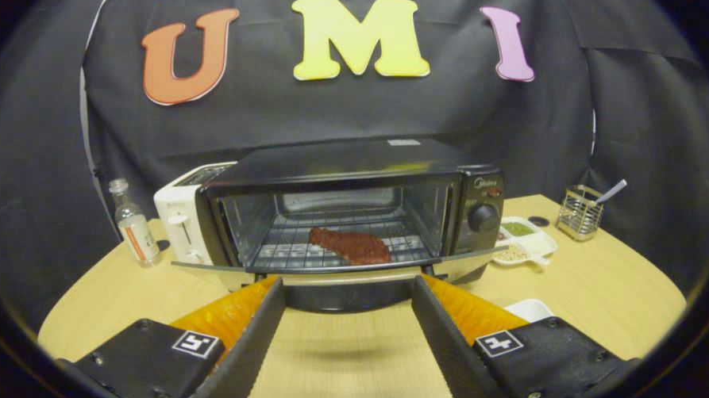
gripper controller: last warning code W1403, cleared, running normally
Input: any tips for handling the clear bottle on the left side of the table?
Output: Grip it gently around the body and keep it upright so it doesn't tip or spill.
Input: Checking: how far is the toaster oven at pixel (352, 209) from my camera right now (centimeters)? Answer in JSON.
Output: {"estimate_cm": 49.2}
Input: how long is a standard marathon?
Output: About 42.2 km
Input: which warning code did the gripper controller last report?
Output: The last warning code was W1403.
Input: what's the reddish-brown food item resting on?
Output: It's on the wire rack inside the open oven.
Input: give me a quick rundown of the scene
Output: A two-jaw gripper faces a black Midea oven with its door open on a light wood table. A white appliance and a bottle are on the left, with white dishes and a small wire basket on the right. Behind it all is a black backdrop with the colorful letters U, M, I.
